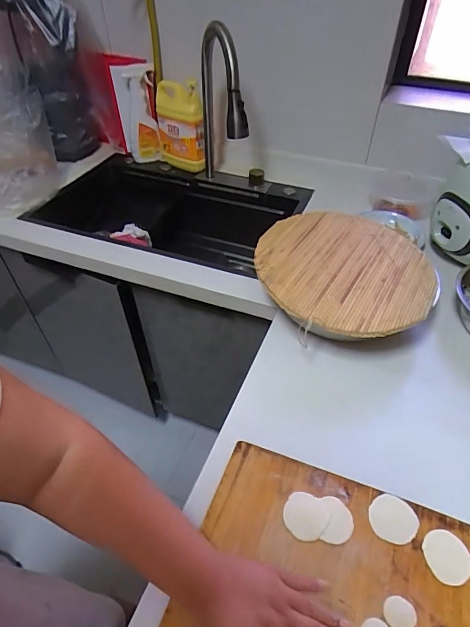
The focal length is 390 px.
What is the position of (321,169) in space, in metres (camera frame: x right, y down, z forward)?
(0.268, -0.442, 1.197)

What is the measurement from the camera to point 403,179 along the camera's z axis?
42.21 inches

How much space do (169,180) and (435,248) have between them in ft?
2.63

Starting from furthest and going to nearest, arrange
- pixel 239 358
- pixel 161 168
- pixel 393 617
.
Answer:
pixel 161 168
pixel 239 358
pixel 393 617

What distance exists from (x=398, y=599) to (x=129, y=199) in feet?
4.02

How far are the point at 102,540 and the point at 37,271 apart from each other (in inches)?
37.84

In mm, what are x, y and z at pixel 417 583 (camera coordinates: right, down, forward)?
(206, 304, 420)

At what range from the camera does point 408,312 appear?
0.61m

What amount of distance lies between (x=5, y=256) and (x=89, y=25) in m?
0.70

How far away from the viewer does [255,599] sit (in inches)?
14.50

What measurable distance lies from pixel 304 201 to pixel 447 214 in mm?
428

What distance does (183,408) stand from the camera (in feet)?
4.33

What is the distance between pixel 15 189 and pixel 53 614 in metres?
0.91

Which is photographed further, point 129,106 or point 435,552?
point 129,106

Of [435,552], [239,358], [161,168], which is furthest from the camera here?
[161,168]

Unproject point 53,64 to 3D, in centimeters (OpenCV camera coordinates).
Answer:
(-48.3, -66.2, 107.0)

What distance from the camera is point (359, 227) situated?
2.609ft

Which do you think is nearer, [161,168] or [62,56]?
[62,56]

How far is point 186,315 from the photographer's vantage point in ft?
3.09

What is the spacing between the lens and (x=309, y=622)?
0.37 meters

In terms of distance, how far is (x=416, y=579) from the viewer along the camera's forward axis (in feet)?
1.39

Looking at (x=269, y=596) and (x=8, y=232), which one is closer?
(x=269, y=596)

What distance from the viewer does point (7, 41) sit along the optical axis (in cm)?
105.3
